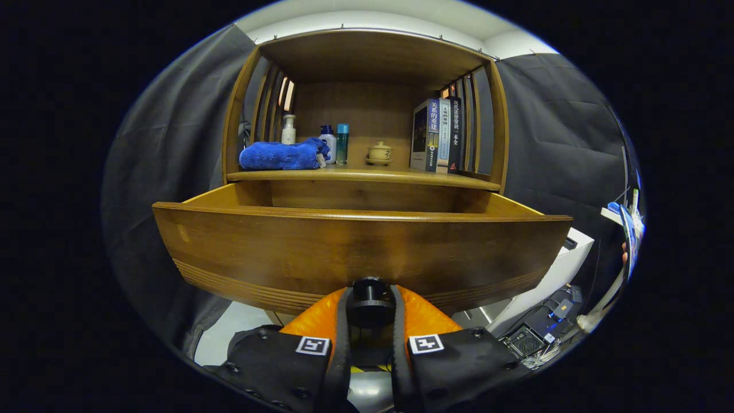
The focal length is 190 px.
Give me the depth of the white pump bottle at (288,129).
50.2 cm.
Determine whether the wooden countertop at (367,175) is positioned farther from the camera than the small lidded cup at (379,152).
No.
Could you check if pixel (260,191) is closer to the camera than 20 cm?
No.
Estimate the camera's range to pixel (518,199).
100.4 cm.
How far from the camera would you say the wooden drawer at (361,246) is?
14.9 cm.
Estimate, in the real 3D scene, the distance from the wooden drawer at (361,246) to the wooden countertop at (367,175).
19.4 cm.
